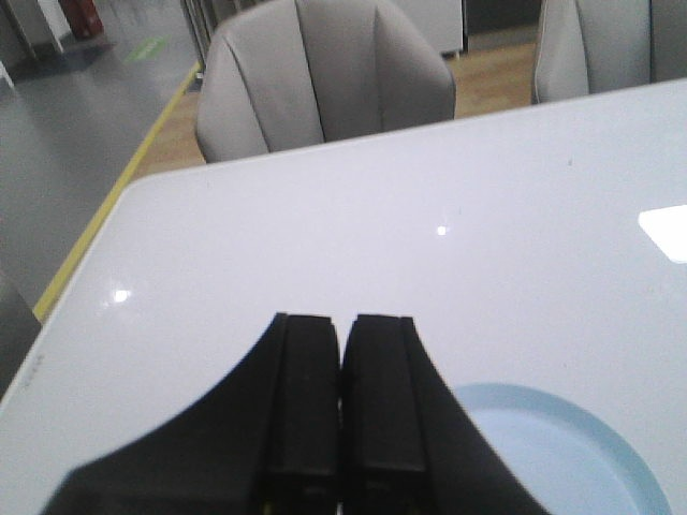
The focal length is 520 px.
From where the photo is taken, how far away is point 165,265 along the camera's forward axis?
0.628m

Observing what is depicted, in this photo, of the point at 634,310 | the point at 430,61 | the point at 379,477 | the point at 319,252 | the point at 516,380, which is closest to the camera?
the point at 379,477

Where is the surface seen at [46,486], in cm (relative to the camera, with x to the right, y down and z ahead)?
(-23.2, 19.7, 41.3)

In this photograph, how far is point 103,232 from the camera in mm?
717

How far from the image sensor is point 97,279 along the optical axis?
0.629 metres

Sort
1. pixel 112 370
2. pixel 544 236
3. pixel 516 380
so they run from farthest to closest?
pixel 544 236, pixel 112 370, pixel 516 380

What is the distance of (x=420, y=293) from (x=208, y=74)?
26.38 inches

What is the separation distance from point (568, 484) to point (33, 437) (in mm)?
426

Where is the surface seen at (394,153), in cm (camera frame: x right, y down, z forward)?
(7.2, -11.5, 75.6)

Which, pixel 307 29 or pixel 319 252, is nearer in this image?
pixel 319 252

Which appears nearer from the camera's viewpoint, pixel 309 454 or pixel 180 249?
pixel 309 454

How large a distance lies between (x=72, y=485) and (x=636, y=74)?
1.089 meters

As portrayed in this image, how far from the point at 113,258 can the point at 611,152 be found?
632 millimetres

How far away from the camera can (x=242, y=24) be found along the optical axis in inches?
39.46

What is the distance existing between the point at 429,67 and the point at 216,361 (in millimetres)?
691

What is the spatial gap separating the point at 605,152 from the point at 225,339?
1.655 feet

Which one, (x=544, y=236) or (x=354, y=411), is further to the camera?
(x=544, y=236)

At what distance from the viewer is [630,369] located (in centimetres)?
40.5

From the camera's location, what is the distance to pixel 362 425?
81mm

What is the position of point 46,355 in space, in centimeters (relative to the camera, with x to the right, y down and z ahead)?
(-30.1, 12.3, 53.6)

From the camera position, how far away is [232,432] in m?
0.075

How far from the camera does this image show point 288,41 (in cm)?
102.0

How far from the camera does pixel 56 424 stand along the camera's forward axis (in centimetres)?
46.2
